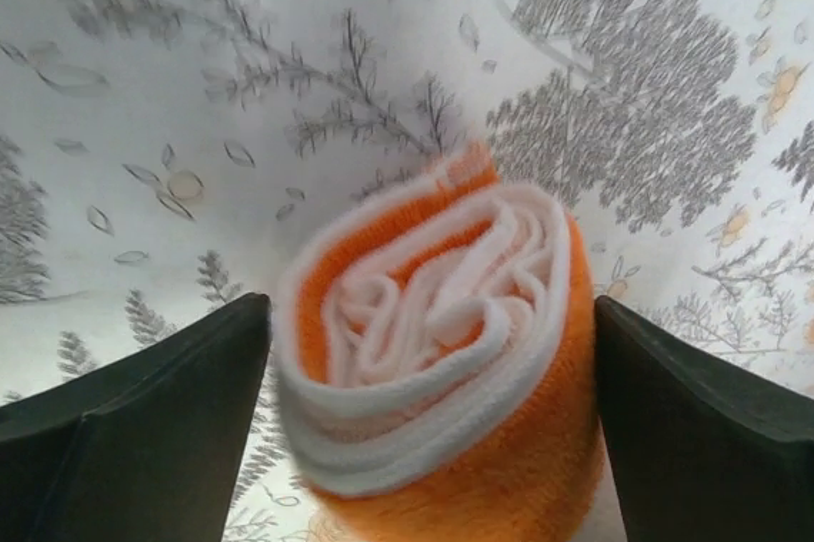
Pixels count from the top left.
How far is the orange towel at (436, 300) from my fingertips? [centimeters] 1.6 centimeters.
